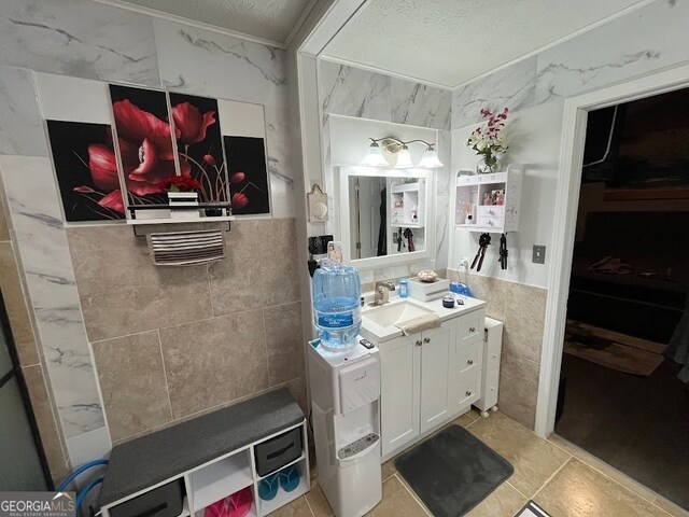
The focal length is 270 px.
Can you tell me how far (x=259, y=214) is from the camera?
153cm

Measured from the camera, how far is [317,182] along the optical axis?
1.50 meters

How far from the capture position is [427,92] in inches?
80.7

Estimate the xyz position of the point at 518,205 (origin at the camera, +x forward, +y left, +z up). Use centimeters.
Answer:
(178, -116, 36)

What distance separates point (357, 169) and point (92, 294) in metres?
1.60

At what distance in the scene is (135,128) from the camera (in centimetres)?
122

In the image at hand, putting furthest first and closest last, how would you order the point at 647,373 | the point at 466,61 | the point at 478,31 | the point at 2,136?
1. the point at 647,373
2. the point at 466,61
3. the point at 478,31
4. the point at 2,136

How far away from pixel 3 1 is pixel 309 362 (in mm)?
1956

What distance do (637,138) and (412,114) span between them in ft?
8.40

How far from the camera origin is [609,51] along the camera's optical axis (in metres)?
1.37

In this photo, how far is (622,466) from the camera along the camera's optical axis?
1615 mm

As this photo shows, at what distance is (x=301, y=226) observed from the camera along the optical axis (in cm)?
156

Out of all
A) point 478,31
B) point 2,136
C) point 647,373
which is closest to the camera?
point 2,136

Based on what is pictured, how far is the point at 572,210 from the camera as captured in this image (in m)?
1.61

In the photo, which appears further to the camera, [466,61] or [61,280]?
[466,61]

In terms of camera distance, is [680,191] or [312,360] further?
[680,191]

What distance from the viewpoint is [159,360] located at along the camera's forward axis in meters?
1.38

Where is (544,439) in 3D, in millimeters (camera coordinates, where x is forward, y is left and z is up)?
(1839, -1379, -1253)

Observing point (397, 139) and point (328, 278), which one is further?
point (397, 139)

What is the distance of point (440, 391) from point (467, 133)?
1.94 m

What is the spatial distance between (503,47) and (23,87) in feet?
7.75

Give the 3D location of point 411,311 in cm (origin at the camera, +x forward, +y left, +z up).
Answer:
(197, -50, -39)

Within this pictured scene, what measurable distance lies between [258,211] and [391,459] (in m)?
1.79
